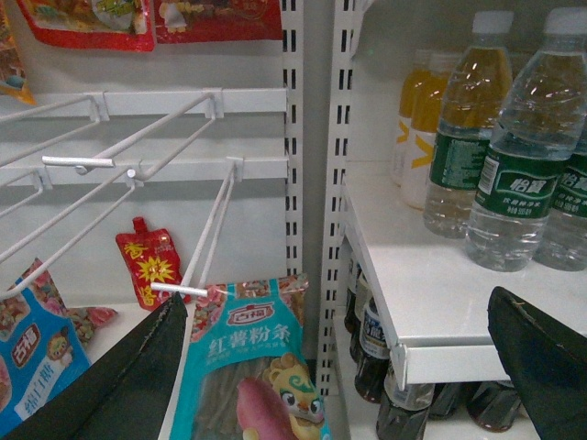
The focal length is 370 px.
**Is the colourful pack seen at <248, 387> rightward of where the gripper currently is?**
no

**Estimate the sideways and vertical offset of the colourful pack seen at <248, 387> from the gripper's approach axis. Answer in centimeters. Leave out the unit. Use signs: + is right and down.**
(-7.9, 34.0)

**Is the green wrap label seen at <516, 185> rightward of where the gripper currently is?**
yes

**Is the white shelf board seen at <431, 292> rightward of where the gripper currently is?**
yes

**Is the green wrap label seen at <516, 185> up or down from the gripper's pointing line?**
down

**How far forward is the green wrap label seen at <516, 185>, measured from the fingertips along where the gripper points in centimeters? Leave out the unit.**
21.4

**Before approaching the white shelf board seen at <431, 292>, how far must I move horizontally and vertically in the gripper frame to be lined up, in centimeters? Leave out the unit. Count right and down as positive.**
(10.8, 15.0)

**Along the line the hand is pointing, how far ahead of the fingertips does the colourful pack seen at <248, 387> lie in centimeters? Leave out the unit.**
22.5

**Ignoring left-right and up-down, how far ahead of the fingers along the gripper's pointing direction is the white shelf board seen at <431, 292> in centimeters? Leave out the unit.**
18.4

